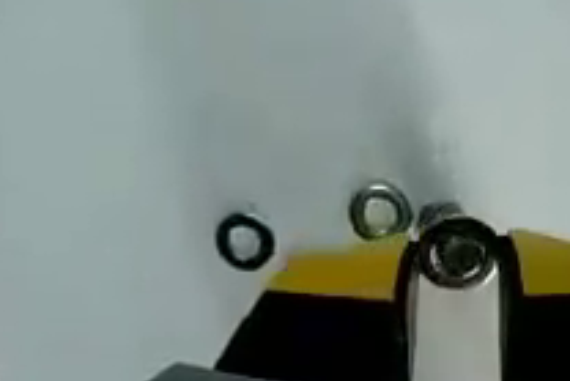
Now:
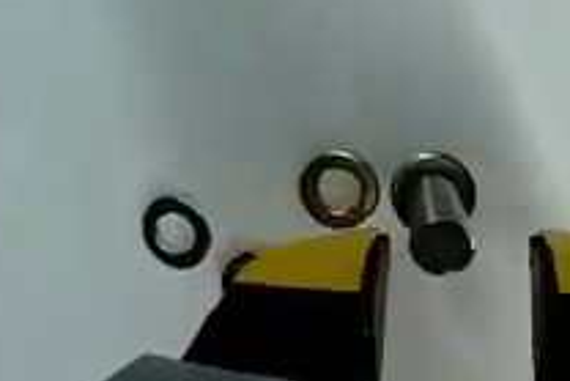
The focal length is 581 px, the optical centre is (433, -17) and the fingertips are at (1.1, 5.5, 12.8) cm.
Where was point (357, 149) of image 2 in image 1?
[395, 184]
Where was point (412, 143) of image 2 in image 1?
[438, 184]
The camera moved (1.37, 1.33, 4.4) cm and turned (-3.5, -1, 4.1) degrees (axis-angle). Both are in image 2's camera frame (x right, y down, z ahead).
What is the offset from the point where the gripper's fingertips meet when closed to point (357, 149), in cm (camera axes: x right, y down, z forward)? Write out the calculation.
Match in image 1: (395, 184)
Lens distortion: small
Without the rotation = (395, 184) rotated by (3.5, 1, -4.1) degrees = (419, 147)
Disparity in x = 419 − 357 = 62 px
Pixels from centre = 419 − 433 = -14 px
Depth = (focal length × move right − pixels from centre × move ahead) ÷ disparity = (581 × 1.37 − (-14) × 4.4) ÷ 62 = (795.97 − (-61.6)) ÷ 62 = 857.57 ÷ 62 = 13.8 cm
Right of the camera ≈ -1.9 cm
Down from the camera ≈ 4.1 cm
From the fingertips = (right, down, depth) − fingertips = (-1.9, 4.1, 13.8) − (1.1, 5.5, 12.8) = (-3.0, -1.4, 1.0) cm
Would closing now pinch that exact spot? maybe
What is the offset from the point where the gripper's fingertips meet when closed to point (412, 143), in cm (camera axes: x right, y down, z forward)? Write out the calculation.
Match in image 1: (438, 184)
Lens distortion: small
Without the rotation = (438, 184) rotated by (3.5, 1, -4.1) degrees = (461, 144)
Disparity in x = 461 − 412 = 49 px
Pixels from centre = 461 − 433 = 28 px
Depth = (focal length × move right − pixels from centre × move ahead) ÷ disparity = (581 × 1.37 − 28 × 4.4) ÷ 49 = (795.97 − 123.2) ÷ 49 = 672.77 ÷ 49 = 13.7 cm
Right of the camera = (x − centre x) × depth ÷ focal length = (412 − 433) × 13.7 ÷ 581 = -0.5 cm
Down from the camera = (y − centre y) × depth ÷ focal length = (143 − (-17)) × 13.7 ÷ 581 = 3.8 cm
From the fingertips = (right, down, depth) − fingertips = (-0.5, 3.8, 13.7) − (1.1, 5.5, 12.8) = (-1.6, -1.7, 0.9) cm
Would closing now pinch that exact spot? maybe
